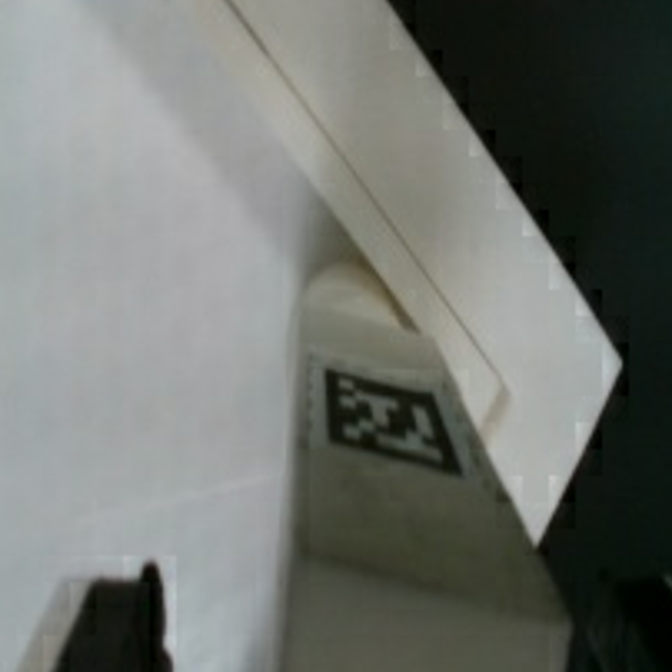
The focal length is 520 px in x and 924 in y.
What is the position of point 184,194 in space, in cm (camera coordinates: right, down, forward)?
(-4.0, -2.1, 13.9)

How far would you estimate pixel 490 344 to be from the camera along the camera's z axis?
0.126 meters

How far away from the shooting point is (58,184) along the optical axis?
13.6cm

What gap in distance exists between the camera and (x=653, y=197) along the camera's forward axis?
0.153m

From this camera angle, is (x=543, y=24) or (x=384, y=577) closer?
(x=384, y=577)

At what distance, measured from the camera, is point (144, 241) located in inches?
5.51

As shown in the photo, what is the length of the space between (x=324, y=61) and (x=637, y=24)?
9.3 centimetres

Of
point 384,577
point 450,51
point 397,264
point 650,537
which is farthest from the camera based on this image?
point 650,537

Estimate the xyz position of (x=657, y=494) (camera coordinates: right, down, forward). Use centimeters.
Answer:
(10.1, 2.8, 16.6)

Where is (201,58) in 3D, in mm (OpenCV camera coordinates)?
(-34, -40, 135)

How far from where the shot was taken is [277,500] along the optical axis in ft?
0.501

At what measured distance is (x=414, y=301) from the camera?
12.2 cm

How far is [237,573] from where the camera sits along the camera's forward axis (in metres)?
0.155

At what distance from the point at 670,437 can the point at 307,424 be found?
138mm

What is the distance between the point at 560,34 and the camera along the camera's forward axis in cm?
14.4

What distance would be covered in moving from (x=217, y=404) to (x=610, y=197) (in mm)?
117

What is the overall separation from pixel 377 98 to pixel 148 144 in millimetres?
62

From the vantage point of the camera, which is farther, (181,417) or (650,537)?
(650,537)

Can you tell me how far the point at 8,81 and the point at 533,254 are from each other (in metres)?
0.131

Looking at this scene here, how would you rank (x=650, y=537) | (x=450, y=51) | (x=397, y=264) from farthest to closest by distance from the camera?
(x=650, y=537), (x=450, y=51), (x=397, y=264)

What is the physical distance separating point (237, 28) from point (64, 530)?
0.095 metres

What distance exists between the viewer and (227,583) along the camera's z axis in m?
0.155

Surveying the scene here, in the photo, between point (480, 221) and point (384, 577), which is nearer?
point (384, 577)
